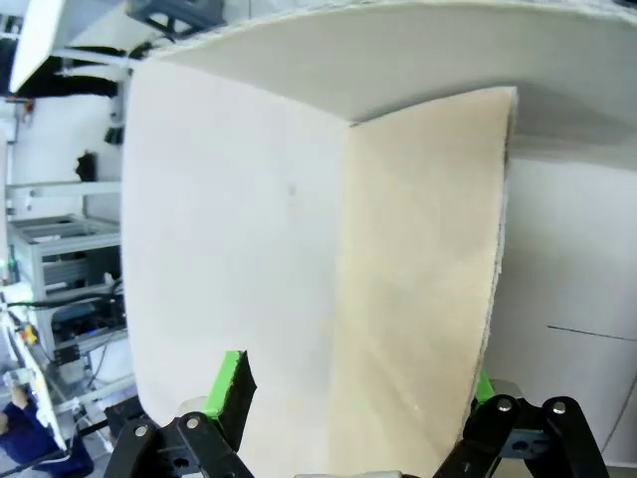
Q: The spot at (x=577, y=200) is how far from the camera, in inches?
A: 8.3
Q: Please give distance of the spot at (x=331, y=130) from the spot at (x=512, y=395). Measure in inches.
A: 10.1
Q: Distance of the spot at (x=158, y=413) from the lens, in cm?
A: 54.1
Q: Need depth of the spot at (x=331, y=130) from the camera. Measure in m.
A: 0.298
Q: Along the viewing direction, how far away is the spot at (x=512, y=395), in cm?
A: 10.0
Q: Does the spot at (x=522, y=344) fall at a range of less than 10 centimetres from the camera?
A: nope
